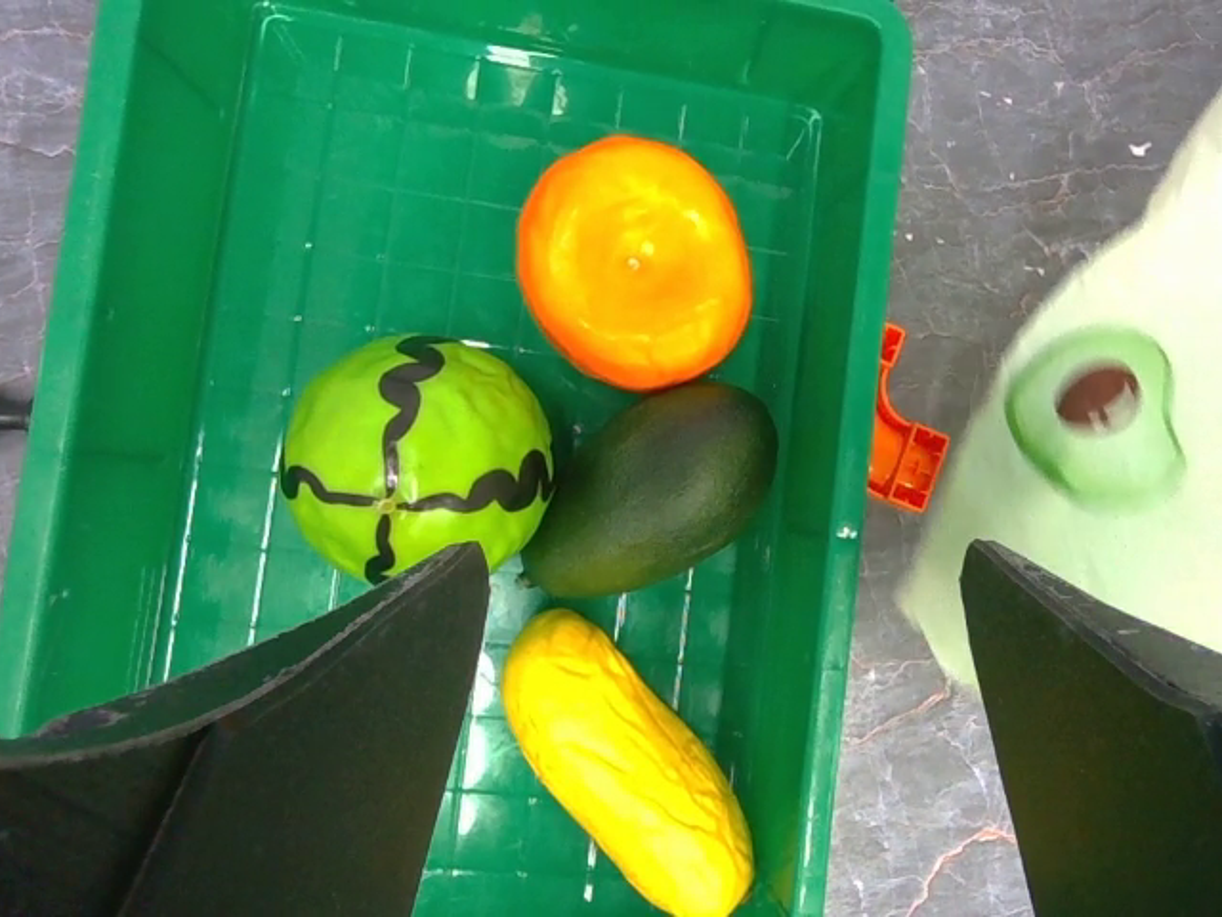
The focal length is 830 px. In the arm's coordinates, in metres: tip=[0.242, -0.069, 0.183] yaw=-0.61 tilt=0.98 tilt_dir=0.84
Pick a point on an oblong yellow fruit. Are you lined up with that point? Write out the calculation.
Oblong yellow fruit: at (617, 755)
Where the gripper would land if it went straight down: (664, 551)
Gap right in the image ≈ -0.014 m
Gap up in the image ≈ -0.065 m
Image right, in the arm's axes = (cos(yaw), sin(yaw)) = (cos(-0.61), sin(-0.61)) = (0.820, -0.573)
Image up, in the arm's axes = (-sin(yaw), cos(yaw)) = (0.573, 0.820)
Move = gap right × image right + gap up × image up = -0.014 × (0.820, -0.573) + (-0.065) × (0.573, 0.820) = (-0.049, -0.045) m
Target = tip + move = (0.242, -0.069) + (-0.049, -0.045) = (0.193, -0.114) m
Length of the move = √((-0.049)² + (-0.045)²) = 0.067 m
Lined up (within 0.02 m)? 0.067 ≥ 0.02, so no
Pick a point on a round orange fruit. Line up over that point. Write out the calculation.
Round orange fruit: at (634, 256)
Where the gripper would land if it went straight down: (664, 551)
Gap right in the image ≈ -0.011 m
Gap up in the image ≈ 0.093 m
Image right, in the arm's axes = (cos(yaw), sin(yaw)) = (cos(-0.61), sin(-0.61)) = (0.820, -0.573)
Image up, in the arm's axes = (-sin(yaw), cos(yaw)) = (0.573, 0.820)
Move = gap right × image right + gap up × image up = -0.011 × (0.820, -0.573) + 0.093 × (0.573, 0.820) = (0.044, 0.083) m
Target = tip + move = (0.242, -0.069) + (0.044, 0.083) = (0.286, 0.014) m
Length of the move = √(0.044² + 0.083²) = 0.094 m
Lined up already (within 0.02 m)? 0.094 ≥ 0.02, so no
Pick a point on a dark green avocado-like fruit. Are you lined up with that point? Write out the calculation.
Dark green avocado-like fruit: at (669, 478)
Where the gripper would land if it went straight down: (664, 551)
Gap right in the image ≈ 0.001 m
Gap up in the image ≈ 0.024 m
Image right, in the arm's axes = (cos(yaw), sin(yaw)) = (cos(-0.61), sin(-0.61)) = (0.820, -0.573)
Image up, in the arm's axes = (-sin(yaw), cos(yaw)) = (0.573, 0.820)
Move = gap right × image right + gap up × image up = 0.001 × (0.820, -0.573) + 0.024 × (0.573, 0.820) = (0.015, 0.019) m
Target = tip + move = (0.242, -0.069) + (0.015, 0.019) = (0.257, -0.050) m
Length of the move = √(0.015² + 0.019²) = 0.024 m
Lined up (within 0.02 m)? 0.024 ≥ 0.02, so no
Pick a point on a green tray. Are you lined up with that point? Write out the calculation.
Green tray: at (325, 138)
Where the gripper would land if it went straight down: (664, 551)
Gap right in the image ≈ -0.122 m
Gap up in the image ≈ 0.150 m
Image right, in the arm's axes = (cos(yaw), sin(yaw)) = (cos(-0.61), sin(-0.61)) = (0.820, -0.573)
Image up, in the arm's axes = (-sin(yaw), cos(yaw)) = (0.573, 0.820)
Move = gap right × image right + gap up × image up = -0.122 × (0.820, -0.573) + 0.150 × (0.573, 0.820) = (-0.014, 0.193) m
Target = tip + move = (0.242, -0.069) + (-0.014, 0.193) = (0.228, 0.124) m
Length of the move = √((-0.014)² + 0.193²) = 0.194 m
Lined up (within 0.02 m)? 0.194 ≥ 0.02, so no
